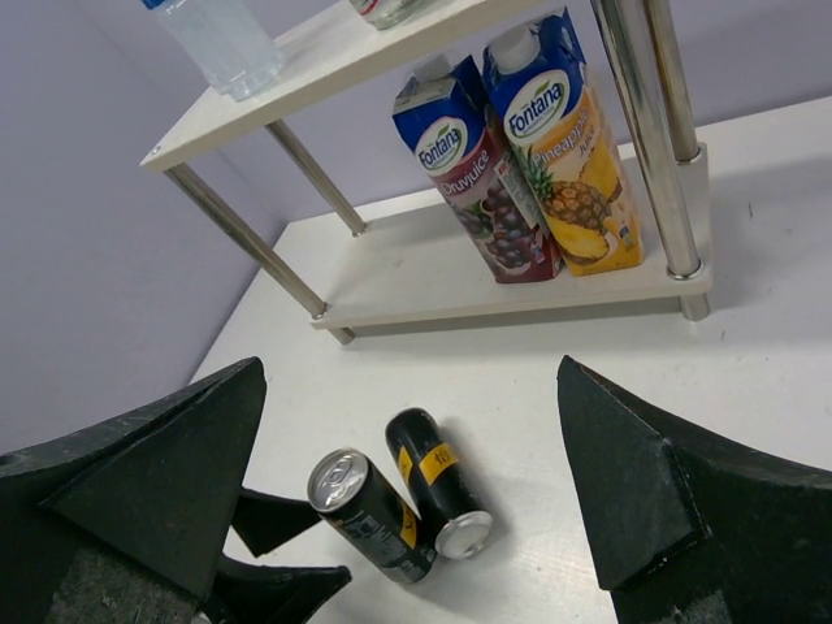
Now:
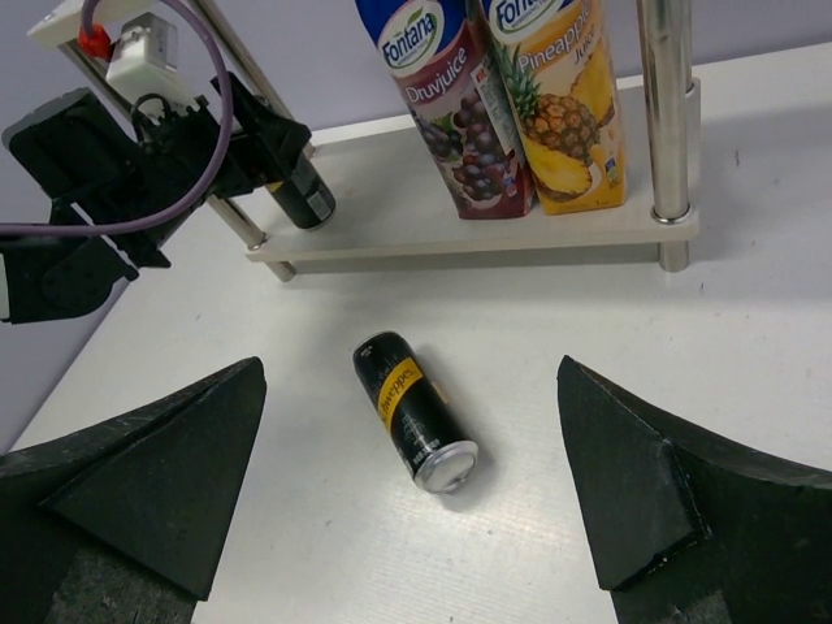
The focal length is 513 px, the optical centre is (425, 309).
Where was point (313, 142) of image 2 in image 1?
[365, 219]
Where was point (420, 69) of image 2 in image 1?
[451, 169]
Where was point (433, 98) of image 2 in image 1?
[464, 190]
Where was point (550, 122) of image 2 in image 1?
[565, 202]
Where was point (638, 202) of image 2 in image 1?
[655, 261]
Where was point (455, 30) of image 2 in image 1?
[477, 138]
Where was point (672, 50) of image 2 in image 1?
[659, 142]
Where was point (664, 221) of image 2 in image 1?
[679, 277]
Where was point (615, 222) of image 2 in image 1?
[634, 281]
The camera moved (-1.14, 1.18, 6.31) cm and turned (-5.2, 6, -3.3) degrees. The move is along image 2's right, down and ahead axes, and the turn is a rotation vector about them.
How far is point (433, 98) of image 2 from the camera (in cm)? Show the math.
In image 1: (464, 190)
Lens distortion: small
Corrected for the turn = (464, 190) rotated by (5.2, -6, 3.3) degrees = (419, 141)
Parallax in y = 141 - 98 = 43 px
Pixels from centre = 141 - 309 = -168 px
Depth = (focal length * move down - pixels from centre * move ahead) / parallax = (513 * 1.18 - (-168) * 6.31) / 43 = (605.34 - (-1060.08)) / 43 = 1665.42 / 43 = 38.7 cm
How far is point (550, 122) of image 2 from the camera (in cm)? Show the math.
In image 1: (565, 202)
Lens distortion: small
Corrected for the turn = (565, 202) rotated by (5.2, -6, 3.3) degrees = (518, 162)
Parallax in y = 162 - 122 = 40 px
Pixels from centre = 162 - 309 = -147 px
Depth = (focal length * move down - pixels from centre * move ahead) / parallax = (513 * 1.18 - (-147) * 6.31) / 40 = (605.34 - (-927.57)) / 40 = 1532.91 / 40 = 38.3 cm
